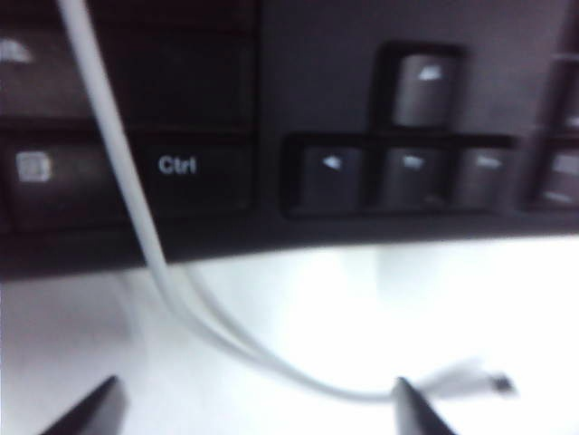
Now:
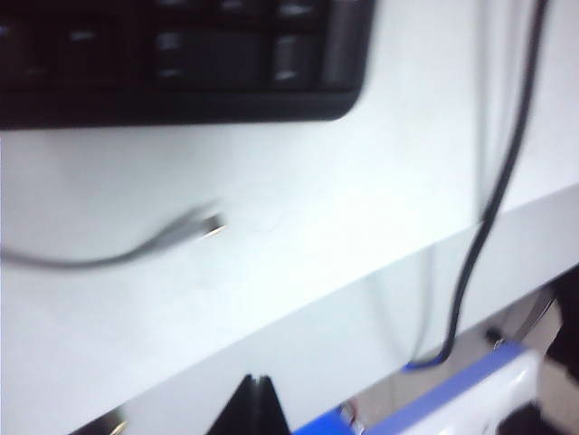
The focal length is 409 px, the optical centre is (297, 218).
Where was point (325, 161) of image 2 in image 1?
out of view
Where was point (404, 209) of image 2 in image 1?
out of view
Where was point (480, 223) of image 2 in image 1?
out of view
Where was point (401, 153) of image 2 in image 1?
out of view
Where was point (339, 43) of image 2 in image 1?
out of view
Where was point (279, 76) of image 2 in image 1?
out of view
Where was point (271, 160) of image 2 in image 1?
out of view
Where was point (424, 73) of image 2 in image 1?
out of view
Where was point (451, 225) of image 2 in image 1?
out of view
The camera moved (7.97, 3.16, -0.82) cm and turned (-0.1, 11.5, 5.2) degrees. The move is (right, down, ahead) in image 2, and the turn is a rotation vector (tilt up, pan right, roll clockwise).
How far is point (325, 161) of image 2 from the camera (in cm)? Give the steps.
In image 1: out of view, so can't triangulate
Depth by eye ≈ 17.7 cm
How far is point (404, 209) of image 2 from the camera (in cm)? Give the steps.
In image 1: out of view, so can't triangulate
Depth by eye ≈ 20.5 cm
